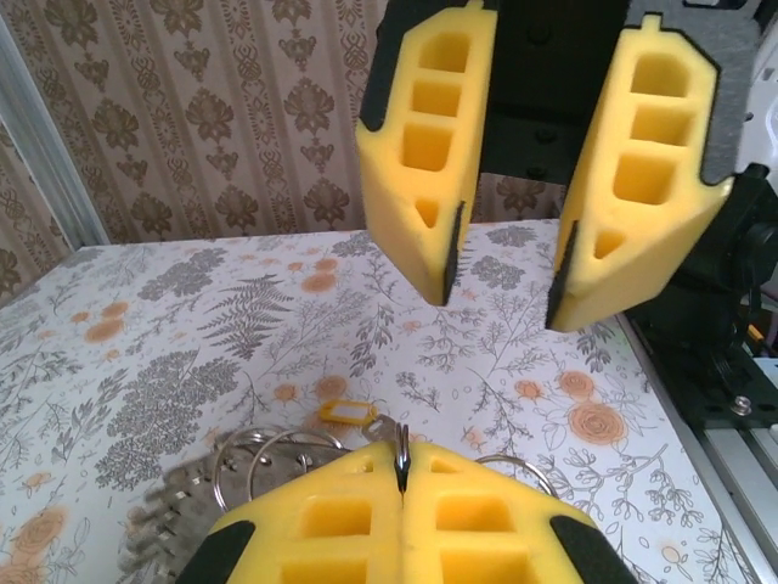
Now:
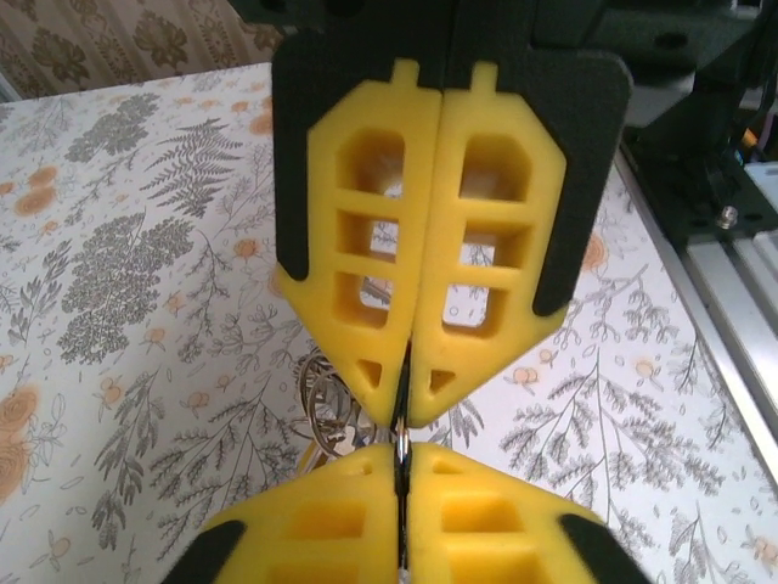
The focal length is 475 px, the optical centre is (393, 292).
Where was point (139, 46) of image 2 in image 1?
[218, 211]
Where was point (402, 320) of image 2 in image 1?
moved
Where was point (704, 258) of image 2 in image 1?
[723, 444]
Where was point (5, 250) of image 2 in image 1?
[68, 371]
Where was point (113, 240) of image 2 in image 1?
[166, 372]
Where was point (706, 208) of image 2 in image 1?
[720, 394]
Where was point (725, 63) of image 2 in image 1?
[719, 271]
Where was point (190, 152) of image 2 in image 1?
[246, 301]
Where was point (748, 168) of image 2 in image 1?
[757, 360]
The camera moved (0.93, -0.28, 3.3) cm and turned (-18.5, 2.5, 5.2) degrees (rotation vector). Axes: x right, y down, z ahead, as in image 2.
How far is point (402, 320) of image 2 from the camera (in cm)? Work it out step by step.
In image 1: it moved, so can't triangulate
Estimated depth ≈ 8.3 cm
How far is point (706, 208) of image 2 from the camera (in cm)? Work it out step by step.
In image 1: (720, 394)
Lens distortion: small
With the camera's turn undone = (720, 394) rotated by (18.5, -2.5, -5.2) degrees = (689, 210)
Parallax in x = 689 − 706 = -17 px
Pixels from centre = 689 − 393 = 296 px
Depth = (focal length × move right − pixels from centre × move ahead) / parallax = (475 × 0.93 − 296 × 3.3) / (-17) = (441.75 − 976.8) / (-17) = -535.05 / (-17) = 31.5 cm
